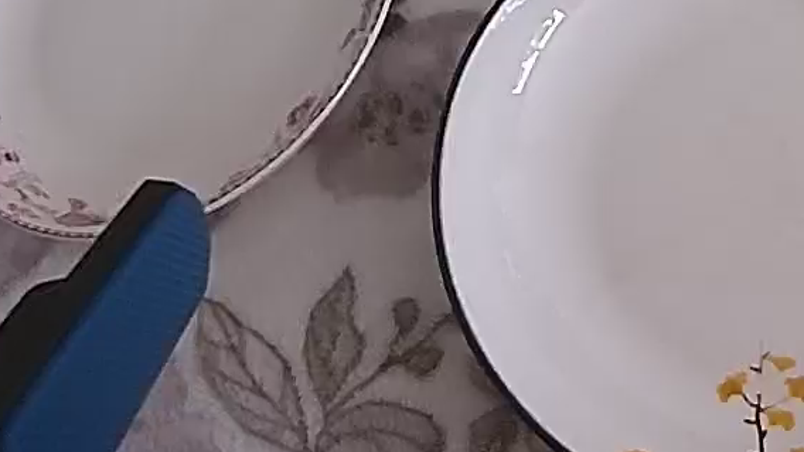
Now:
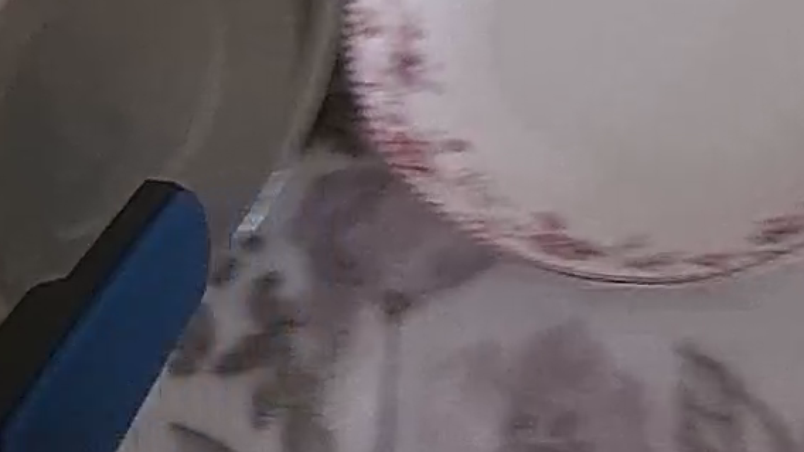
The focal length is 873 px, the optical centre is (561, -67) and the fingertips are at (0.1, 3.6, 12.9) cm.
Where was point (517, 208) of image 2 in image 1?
[52, 198]
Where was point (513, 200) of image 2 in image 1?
[49, 192]
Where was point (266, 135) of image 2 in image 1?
out of view
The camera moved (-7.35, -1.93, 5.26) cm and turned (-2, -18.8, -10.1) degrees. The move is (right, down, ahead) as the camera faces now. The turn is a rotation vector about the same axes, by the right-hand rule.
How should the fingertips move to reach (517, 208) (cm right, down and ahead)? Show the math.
Match in image 1: (52, 198)
Lens distortion: too large to triangulate
Depth ≈ 21.2 cm
Right of the camera ≈ -1.1 cm
Down from the camera ≈ 6.9 cm
Offset = (right, down, depth) - fingertips = (-1.1, 6.9, 21.2) - (0.1, 3.6, 12.9) = (-1.2, 3.3, 8.3) cm
Between the fingers? no
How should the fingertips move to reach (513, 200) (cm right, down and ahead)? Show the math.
Match in image 1: (49, 192)
Lens distortion: too large to triangulate
Depth ≈ 21.5 cm
Right of the camera ≈ -1.2 cm
Down from the camera ≈ 6.8 cm
Offset = (right, down, depth) - fingertips = (-1.2, 6.8, 21.5) - (0.1, 3.6, 12.9) = (-1.3, 3.2, 8.6) cm
Between the fingers? no
